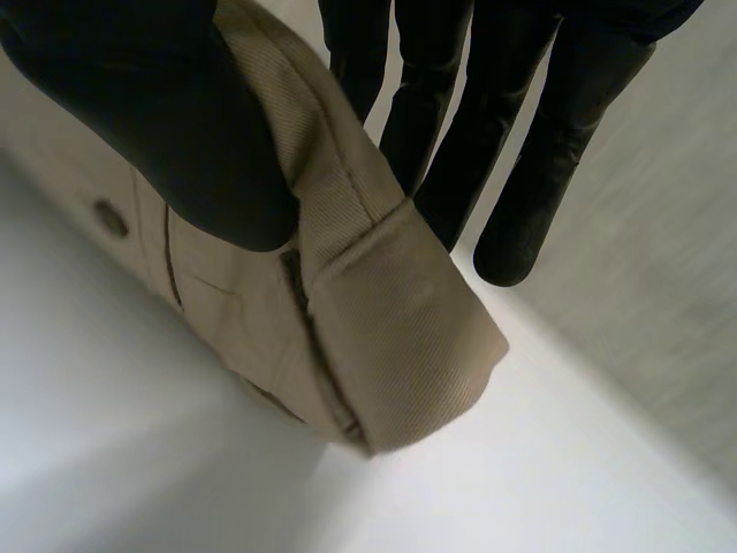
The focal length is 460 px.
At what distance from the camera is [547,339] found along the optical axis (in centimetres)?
62.4

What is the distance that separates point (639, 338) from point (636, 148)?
251 millimetres

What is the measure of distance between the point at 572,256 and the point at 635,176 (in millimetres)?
127

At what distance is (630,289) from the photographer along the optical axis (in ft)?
1.980

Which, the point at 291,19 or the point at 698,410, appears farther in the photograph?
the point at 291,19

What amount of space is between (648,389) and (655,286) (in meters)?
0.143

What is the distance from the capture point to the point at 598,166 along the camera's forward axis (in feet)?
1.979

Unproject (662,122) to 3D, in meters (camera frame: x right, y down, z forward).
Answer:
(0.372, -0.187, 0.561)

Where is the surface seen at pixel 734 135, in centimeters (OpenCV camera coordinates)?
(43.4, -16.1, 52.7)

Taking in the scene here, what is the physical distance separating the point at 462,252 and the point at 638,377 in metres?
0.294

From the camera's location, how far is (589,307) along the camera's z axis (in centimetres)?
63.2

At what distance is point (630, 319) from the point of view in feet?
1.996

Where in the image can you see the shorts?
(392,334)

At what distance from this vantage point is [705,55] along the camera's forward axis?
0.531 meters

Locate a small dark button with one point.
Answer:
[109,216]

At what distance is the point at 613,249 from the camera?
60.7 cm

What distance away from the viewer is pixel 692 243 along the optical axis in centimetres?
56.2

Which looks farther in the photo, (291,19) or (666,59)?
(291,19)
